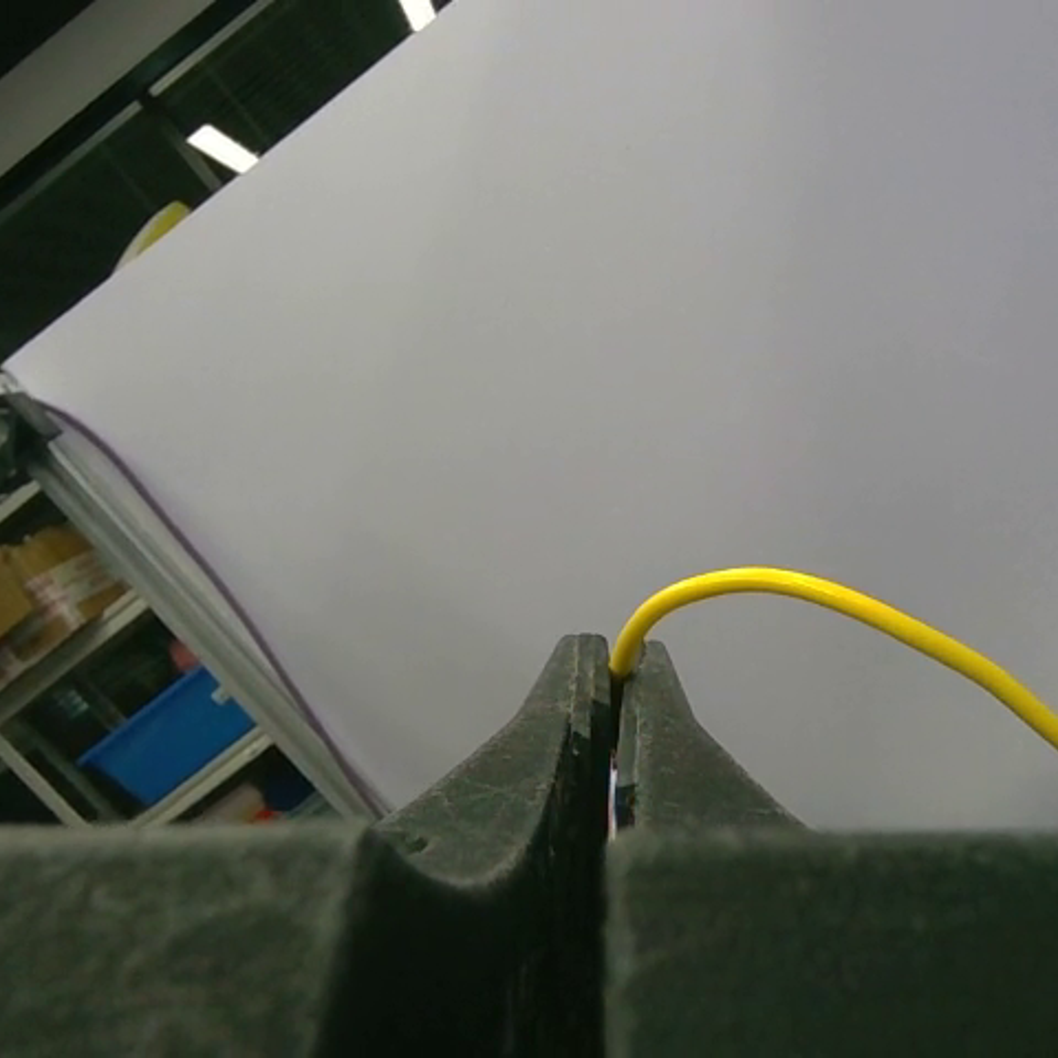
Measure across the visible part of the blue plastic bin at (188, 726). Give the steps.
Actual span ≈ 19.5 cm
Edges: (141, 709), (192, 775)
Span in pixels = √((192 - 141)² + (775 - 709)²) = 83 px
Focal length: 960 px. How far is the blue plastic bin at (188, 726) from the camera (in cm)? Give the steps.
Distance = focal length × actual span / span in pixels = 960 × 19.5 / 83 = 225.5 cm
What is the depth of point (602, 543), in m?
0.849
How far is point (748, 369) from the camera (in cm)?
82.6
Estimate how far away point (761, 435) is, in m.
0.838
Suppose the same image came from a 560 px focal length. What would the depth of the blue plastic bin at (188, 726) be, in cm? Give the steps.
Distance = focal length × actual span / span in pixels = 560 × 19.5 / 83 = 131.6 cm
